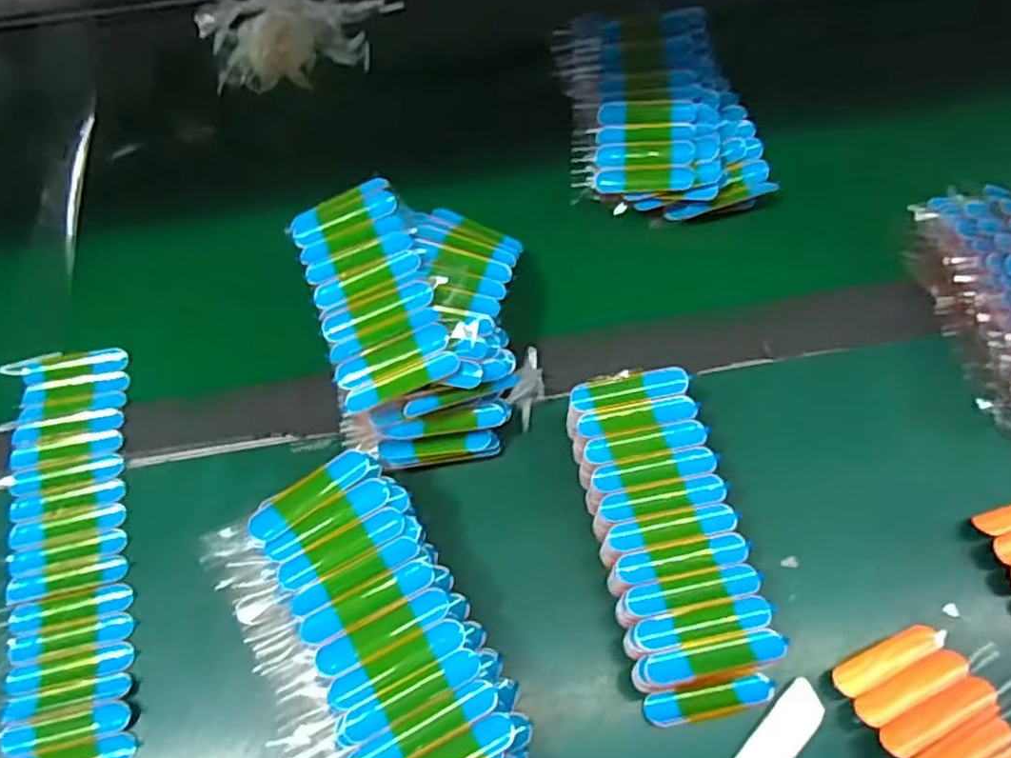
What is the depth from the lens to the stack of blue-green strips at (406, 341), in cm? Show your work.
Edge pixels: (384, 179), (384, 467)
Actual size parallel to the image plane ≈ 16.8 cm
Size in the image = 467 − 179 = 288 px
Focal length ≈ 680 px
Depth = focal length × actual size / size in the image = 680 × 16.8 / 288 = 39.7 cm
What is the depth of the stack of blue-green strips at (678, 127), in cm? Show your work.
Edge pixels: (572, 181), (775, 183)
Actual size parallel to the image plane ≈ 14.5 cm
Size in the image = √((775 − 572)² + (183 − 181)²) = 203 px
Depth = focal length × actual size / size in the image = 680 × 14.5 / 203 = 48.6 cm
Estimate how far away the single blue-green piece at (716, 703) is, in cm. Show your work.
Edge pixels: (643, 715), (775, 688)
Actual size parallel to the image plane ≈ 6.6 cm
Size in the image = √((775 − 643)² + (715 − 688)²) = 135 px
Depth = focal length × actual size / size in the image = 680 × 6.6 / 135 = 33.2 cm
